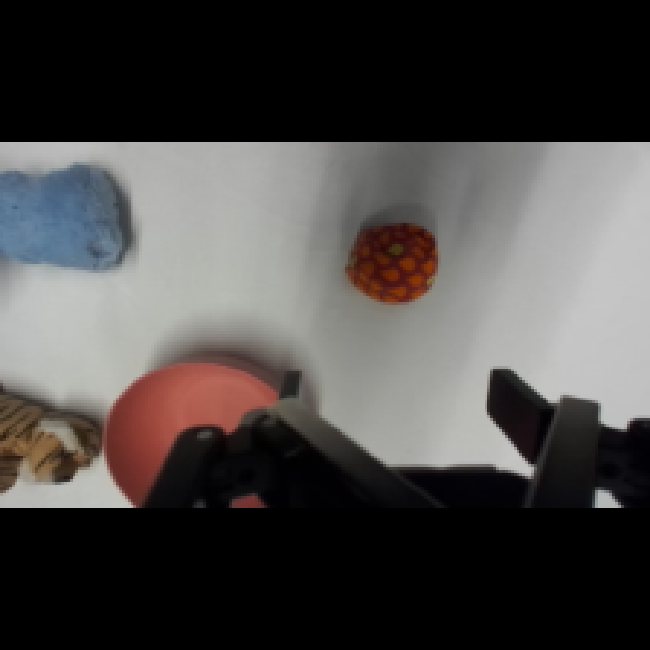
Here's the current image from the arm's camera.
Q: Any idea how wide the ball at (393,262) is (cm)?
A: 6.4 centimeters
